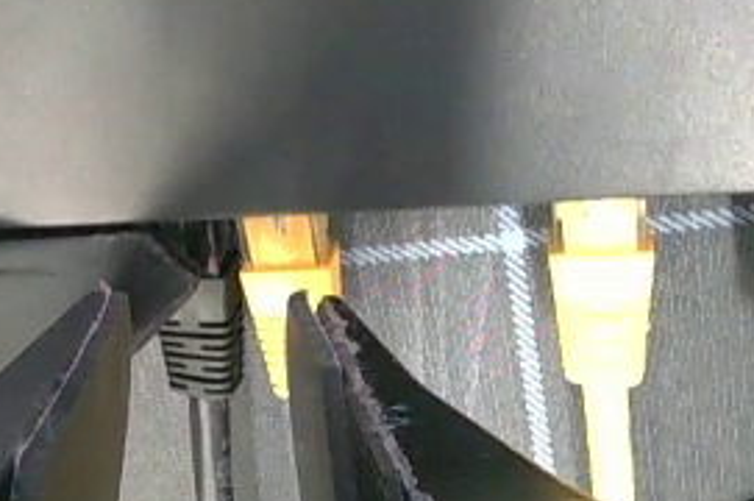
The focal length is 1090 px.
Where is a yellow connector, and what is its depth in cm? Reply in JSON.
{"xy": [602, 246], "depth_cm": 14.6}
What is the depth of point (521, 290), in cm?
16.6
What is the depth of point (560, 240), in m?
0.149
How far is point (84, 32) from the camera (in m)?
0.139
